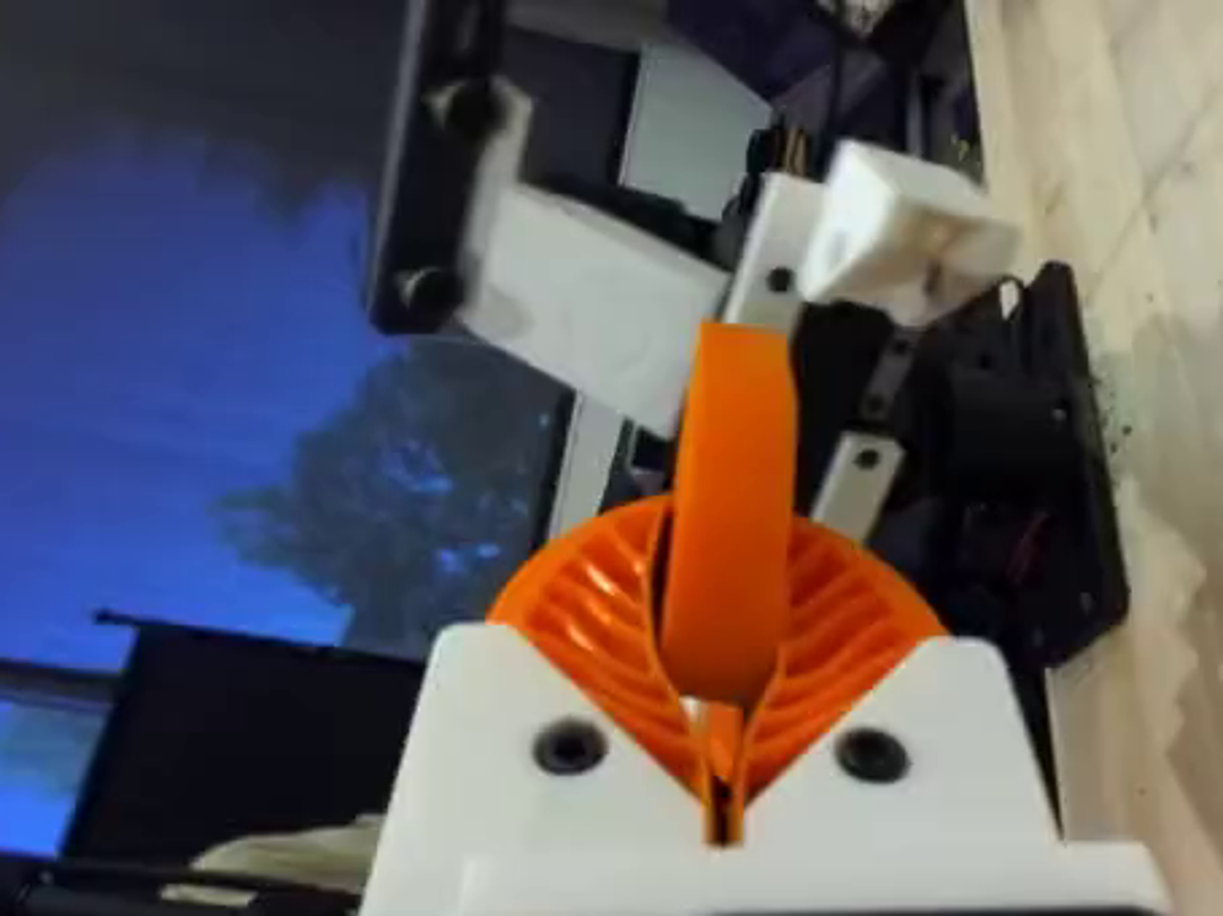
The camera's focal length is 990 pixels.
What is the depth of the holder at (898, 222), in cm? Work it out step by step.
Actual size ≈ 3.9 cm
Edges: (891, 312), (935, 165)
Apparent size = sqrt((935 - 891)^2 + (312 - 165)^2) = 153 px
Depth = focal length * actual size / apparent size = 990 * 3.9 / 153 = 25.2 cm
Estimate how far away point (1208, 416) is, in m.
0.37
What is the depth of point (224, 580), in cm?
204.8
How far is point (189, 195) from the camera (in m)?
2.33
